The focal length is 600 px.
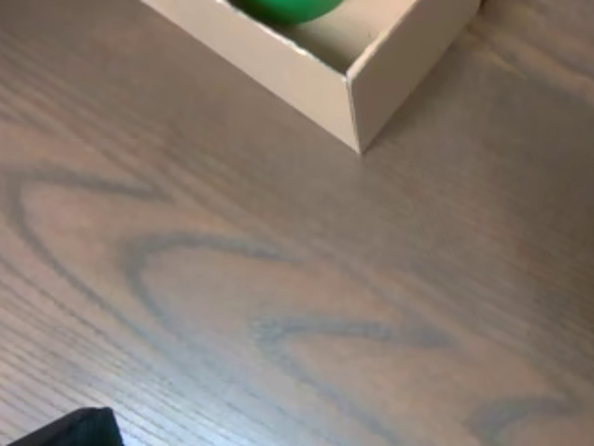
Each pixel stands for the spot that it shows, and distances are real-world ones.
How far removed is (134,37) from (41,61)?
0.063 meters

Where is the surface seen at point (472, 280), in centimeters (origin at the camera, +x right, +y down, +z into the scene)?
(10.7, 3.5, 35.4)

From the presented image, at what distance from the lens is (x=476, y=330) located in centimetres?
34.6

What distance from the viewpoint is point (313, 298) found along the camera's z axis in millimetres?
367

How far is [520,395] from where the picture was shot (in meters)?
0.332

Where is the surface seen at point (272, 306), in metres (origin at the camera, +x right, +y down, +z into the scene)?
(-0.012, 0.050, 0.370)

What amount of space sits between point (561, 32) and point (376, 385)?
10.42 inches

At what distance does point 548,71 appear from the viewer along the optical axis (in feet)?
1.248

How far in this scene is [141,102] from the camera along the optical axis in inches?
16.47

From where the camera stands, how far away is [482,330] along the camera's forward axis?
0.345 metres

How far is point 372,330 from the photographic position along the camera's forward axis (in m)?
0.356

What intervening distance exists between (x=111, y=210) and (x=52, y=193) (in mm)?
40

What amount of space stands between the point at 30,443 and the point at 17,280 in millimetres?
342

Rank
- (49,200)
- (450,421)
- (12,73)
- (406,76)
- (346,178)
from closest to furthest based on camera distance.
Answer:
(450,421) → (406,76) → (346,178) → (49,200) → (12,73)

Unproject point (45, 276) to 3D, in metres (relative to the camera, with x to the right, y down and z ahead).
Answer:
(-0.150, 0.033, 0.397)

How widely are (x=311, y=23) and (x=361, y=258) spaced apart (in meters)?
0.166

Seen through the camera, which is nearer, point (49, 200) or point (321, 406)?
point (321, 406)

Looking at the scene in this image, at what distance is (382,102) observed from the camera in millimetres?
353

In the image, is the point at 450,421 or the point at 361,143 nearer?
the point at 450,421

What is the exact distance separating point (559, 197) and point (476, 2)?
0.459ft

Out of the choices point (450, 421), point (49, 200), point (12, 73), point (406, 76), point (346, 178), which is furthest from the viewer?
point (12, 73)

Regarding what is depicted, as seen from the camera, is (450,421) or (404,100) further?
(404,100)

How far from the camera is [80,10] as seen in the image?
44.4 cm
